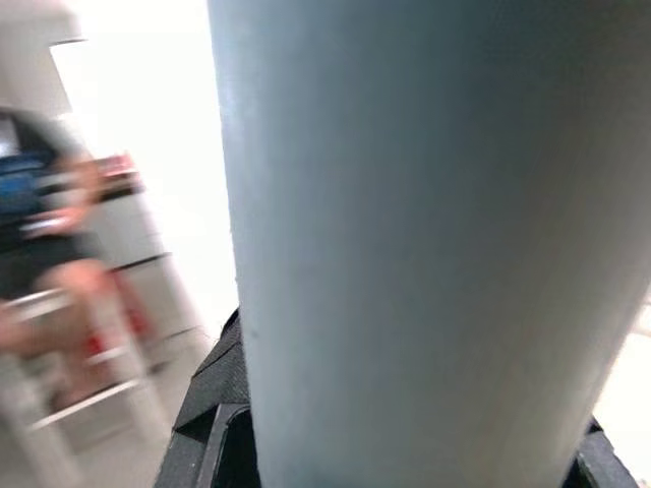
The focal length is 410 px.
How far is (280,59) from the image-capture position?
4.8cm

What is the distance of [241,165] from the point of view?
0.184 feet

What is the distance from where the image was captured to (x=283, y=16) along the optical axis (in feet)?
0.153

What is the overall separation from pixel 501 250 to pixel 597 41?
0.023 metres

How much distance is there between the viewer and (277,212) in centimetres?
5.3

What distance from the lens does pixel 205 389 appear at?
0.072 meters

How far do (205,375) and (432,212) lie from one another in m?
0.052

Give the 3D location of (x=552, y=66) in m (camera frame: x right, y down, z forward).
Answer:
(0.023, -0.018, 0.042)

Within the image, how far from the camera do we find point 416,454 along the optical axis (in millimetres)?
58

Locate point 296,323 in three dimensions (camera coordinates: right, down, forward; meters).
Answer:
(-0.004, 0.011, 0.055)

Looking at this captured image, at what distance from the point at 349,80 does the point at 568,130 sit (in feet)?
0.080

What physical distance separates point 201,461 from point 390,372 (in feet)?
0.112

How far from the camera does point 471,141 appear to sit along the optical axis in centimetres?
4.4

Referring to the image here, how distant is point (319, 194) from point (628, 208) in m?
0.037

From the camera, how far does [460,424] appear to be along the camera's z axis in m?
0.056

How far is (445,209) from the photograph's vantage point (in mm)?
47

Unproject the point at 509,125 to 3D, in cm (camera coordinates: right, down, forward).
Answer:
(1.9, -1.2, 4.4)
